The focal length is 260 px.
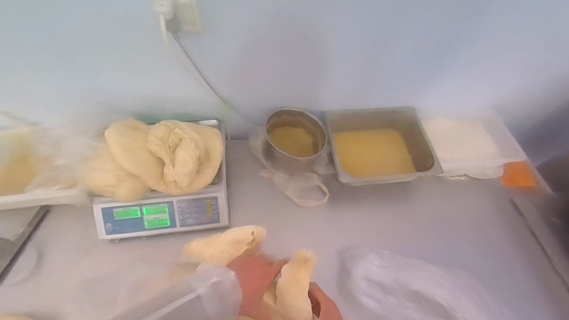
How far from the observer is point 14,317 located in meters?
0.560

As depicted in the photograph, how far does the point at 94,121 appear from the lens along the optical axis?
76.9cm

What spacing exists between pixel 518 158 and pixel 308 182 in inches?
28.43

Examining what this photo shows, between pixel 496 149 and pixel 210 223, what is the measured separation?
3.228 feet

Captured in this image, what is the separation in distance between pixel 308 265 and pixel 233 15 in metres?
0.683

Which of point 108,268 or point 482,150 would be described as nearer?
point 108,268

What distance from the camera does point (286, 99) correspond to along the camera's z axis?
933 millimetres

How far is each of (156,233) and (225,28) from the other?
0.604m

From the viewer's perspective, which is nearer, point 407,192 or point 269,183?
point 269,183

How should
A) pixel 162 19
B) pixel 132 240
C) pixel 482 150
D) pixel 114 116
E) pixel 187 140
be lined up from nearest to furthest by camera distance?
pixel 162 19, pixel 187 140, pixel 132 240, pixel 114 116, pixel 482 150

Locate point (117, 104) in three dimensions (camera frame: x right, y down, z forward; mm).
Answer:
(-520, -172, 799)

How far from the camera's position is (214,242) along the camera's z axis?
563 mm

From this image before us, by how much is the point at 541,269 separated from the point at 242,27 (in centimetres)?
118.2

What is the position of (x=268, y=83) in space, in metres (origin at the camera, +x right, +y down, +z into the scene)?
(-0.054, -0.257, 0.870)

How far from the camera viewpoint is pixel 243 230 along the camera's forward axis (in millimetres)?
572

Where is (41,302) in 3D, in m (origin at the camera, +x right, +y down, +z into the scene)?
(-0.607, 0.355, 0.642)

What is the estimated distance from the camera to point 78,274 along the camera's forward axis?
2.203ft

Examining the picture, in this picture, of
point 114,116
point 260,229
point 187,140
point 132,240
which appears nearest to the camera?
point 260,229

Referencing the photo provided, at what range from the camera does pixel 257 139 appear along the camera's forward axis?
84.1 centimetres

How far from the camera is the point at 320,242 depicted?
0.777 meters

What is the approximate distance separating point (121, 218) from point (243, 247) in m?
0.368

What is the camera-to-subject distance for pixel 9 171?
0.742m

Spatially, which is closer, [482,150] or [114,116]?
[114,116]
